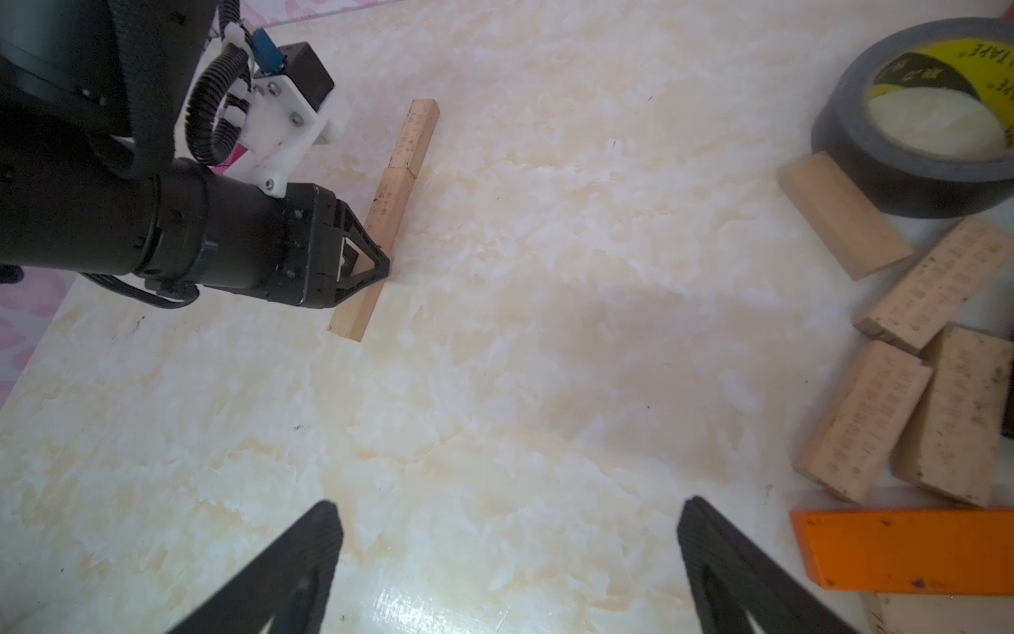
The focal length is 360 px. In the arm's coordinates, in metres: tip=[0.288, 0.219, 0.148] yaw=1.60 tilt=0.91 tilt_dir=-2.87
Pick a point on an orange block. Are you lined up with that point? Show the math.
Orange block: at (867, 551)
Going straight down, the gripper lands at: (570, 499)
Offset right in the image ≈ 0.135 m
Offset up in the image ≈ -0.017 m
Image right, in the arm's axes = (cos(yaw), sin(yaw)) = (cos(1.60), sin(1.60)) = (-0.029, 1.000)
Image up, in the arm's axes = (-sin(yaw), cos(yaw)) = (-1.000, -0.029)
Move = offset right · image right + offset up · image up = 0.135 · (-0.029, 1.000) + (-0.017) · (-1.000, -0.029) = (0.013, 0.135) m
New position = tip + move = (0.288, 0.219) + (0.013, 0.135) = (0.301, 0.354) m
Length of the move = √(0.013² + 0.135²) = 0.136 m
Lined up (within 0.02 m)? 0.136 ≥ 0.02, so no
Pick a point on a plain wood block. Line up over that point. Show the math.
Plain wood block: at (861, 236)
Going straight down, the gripper lands at: (570, 499)
Offset right in the image ≈ 0.176 m
Offset up in the image ≈ 0.131 m
Image right, in the arm's axes = (cos(yaw), sin(yaw)) = (cos(1.60), sin(1.60)) = (-0.029, 1.000)
Image up, in the arm's axes = (-sin(yaw), cos(yaw)) = (-1.000, -0.029)
Move = offset right · image right + offset up · image up = 0.176 · (-0.029, 1.000) + 0.131 · (-1.000, -0.029) = (-0.136, 0.172) m
New position = tip + move = (0.288, 0.219) + (-0.136, 0.172) = (0.152, 0.391) m
Length of the move = √((-0.136)² + 0.172²) = 0.219 m
Lined up already (within 0.02 m)? 0.219 ≥ 0.02, so no
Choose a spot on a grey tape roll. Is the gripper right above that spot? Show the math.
Grey tape roll: at (917, 186)
Going straight down, the gripper lands at: (570, 499)
Offset right in the image ≈ 0.201 m
Offset up in the image ≈ 0.148 m
Image right, in the arm's axes = (cos(yaw), sin(yaw)) = (cos(1.60), sin(1.60)) = (-0.029, 1.000)
Image up, in the arm's axes = (-sin(yaw), cos(yaw)) = (-1.000, -0.029)
Move = offset right · image right + offset up · image up = 0.201 · (-0.029, 1.000) + 0.148 · (-1.000, -0.029) = (-0.154, 0.197) m
New position = tip + move = (0.288, 0.219) + (-0.154, 0.197) = (0.134, 0.416) m
Length of the move = √((-0.154)² + 0.197²) = 0.250 m
Lined up (within 0.02 m)? 0.250 ≥ 0.02, so no
